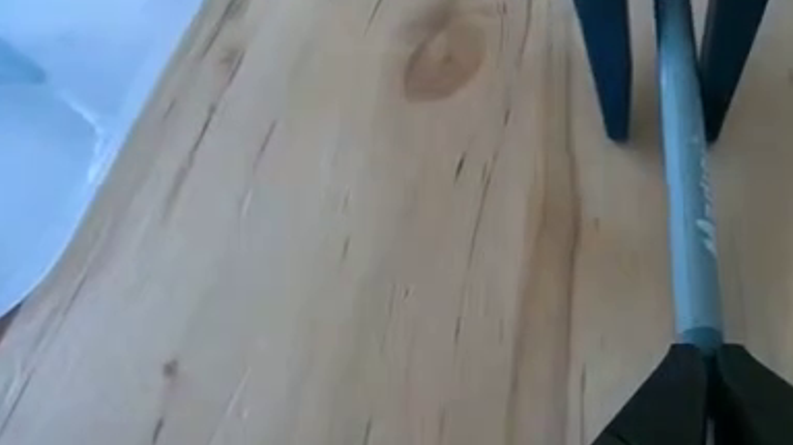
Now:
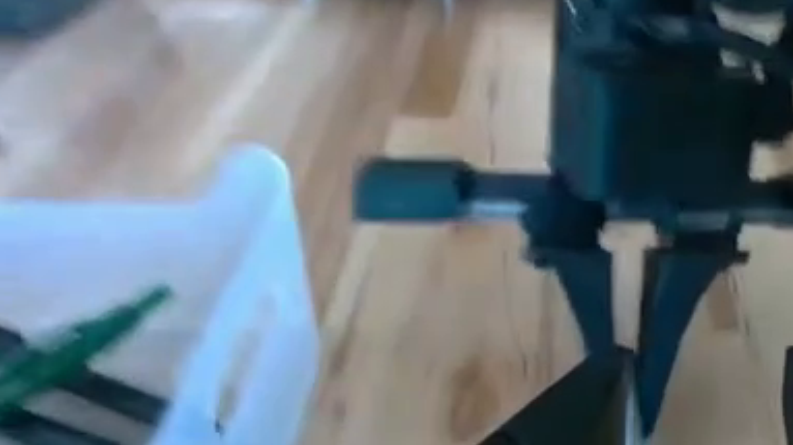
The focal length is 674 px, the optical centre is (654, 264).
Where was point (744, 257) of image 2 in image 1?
moved
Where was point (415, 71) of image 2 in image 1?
out of view
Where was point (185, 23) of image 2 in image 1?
out of view
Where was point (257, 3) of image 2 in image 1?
out of view
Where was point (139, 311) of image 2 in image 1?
out of view
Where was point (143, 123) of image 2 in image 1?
out of view
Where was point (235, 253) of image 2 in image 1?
out of view
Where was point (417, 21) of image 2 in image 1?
out of view
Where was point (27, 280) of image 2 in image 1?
out of view
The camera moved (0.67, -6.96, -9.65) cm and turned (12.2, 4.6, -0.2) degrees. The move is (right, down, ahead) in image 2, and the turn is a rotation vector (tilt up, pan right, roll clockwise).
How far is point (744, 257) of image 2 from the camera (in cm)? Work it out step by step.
Match in image 1: it moved, so can't triangulate
Depth by eye ~ 22.8 cm
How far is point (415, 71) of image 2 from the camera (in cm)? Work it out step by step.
Match in image 1: out of view, so can't triangulate
Depth by eye ~ 43.2 cm
